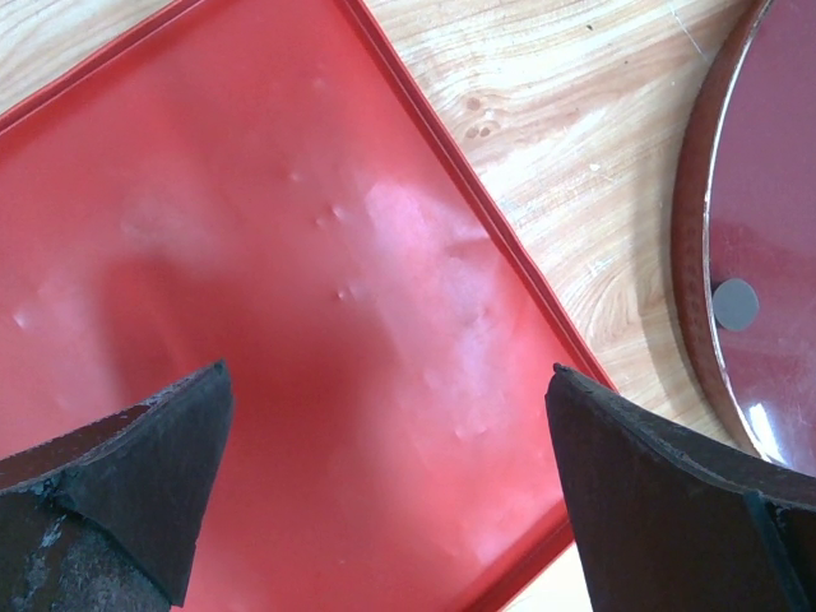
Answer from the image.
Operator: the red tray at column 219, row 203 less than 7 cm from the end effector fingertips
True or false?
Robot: False.
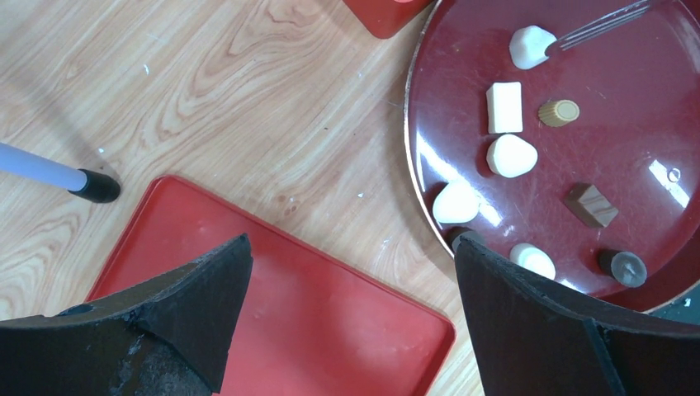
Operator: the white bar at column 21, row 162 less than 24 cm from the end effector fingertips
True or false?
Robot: True.
